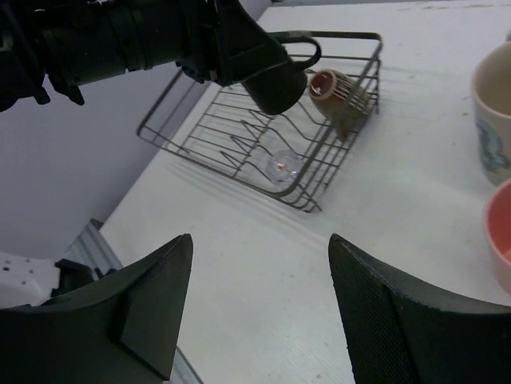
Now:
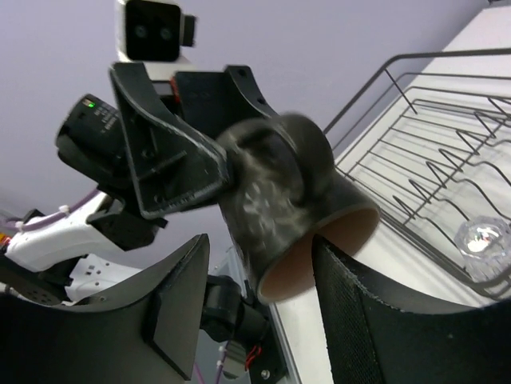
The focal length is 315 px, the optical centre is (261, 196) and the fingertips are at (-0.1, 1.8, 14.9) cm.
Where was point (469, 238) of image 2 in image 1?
[273, 168]
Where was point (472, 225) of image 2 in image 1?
[275, 160]
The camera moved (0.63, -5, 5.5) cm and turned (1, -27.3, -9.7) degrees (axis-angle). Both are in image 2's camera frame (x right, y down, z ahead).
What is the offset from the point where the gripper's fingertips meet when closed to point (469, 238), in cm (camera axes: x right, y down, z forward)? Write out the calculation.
In image 1: (273, 168)
Lens distortion: small
Corrected for the turn = (273, 168) rotated by (-1, 27.3, 9.7) degrees = (443, 187)
Parallax in y = 187 - 238 = -51 px
Pixels from centre = 187 - 196 = -9 px
Depth = (focal length · move down - pixels from centre · move ahead) / parallax = (315 · (-5) - (-9) · 5.5) / (-51) = (-1575 - (-49.5)) / (-51) = -1525.5 / (-51) = 29.9 cm
Right of the camera ≈ 19.9 cm
Down from the camera ≈ 4.0 cm
From the fingertips = (right, down, depth) - fingertips = (19.9, 4.0, 29.9) - (-0.1, 1.8, 14.9) = (20.0, 2.2, 15.0) cm
Would the fingertips close on that exact spot? no
